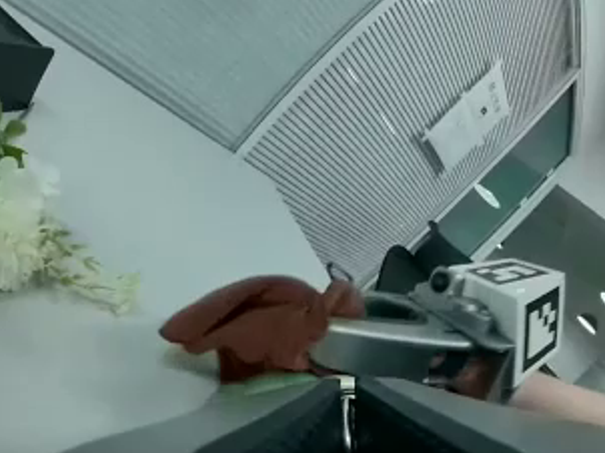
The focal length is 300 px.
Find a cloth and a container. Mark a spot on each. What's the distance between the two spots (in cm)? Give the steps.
Cloth: pixel (243, 319), depth: about 16.4 cm
Container: pixel (379, 349), depth: about 16.9 cm
Difference across the image: about 8.0 cm
Depth difference = 16.9 - 16.4 = 0.5 cm
Distance = sqrt(difference across the image^2 + depth difference^2) = sqrt(8.0^2 + 0.5^2) = 8.0 cm
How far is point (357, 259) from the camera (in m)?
1.521
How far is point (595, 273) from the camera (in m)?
2.893
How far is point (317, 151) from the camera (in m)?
0.987
